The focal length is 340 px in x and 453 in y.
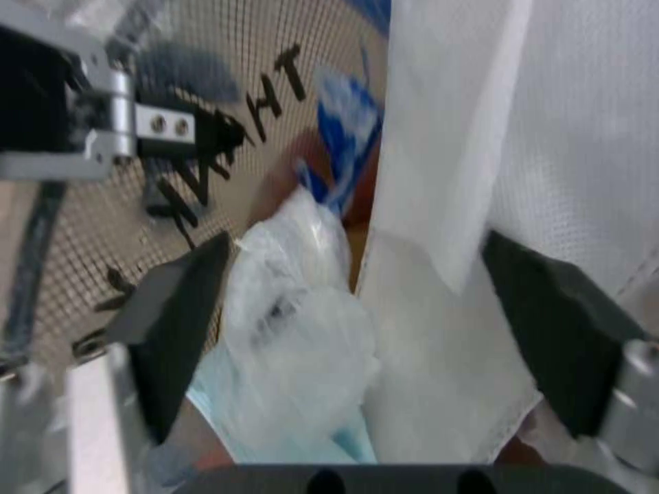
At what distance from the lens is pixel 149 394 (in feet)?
0.256

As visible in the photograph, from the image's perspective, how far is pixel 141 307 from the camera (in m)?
0.084

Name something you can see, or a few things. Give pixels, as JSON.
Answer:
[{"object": "crumpled white scrap", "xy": [296, 315]}]

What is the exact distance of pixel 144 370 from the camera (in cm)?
7.6
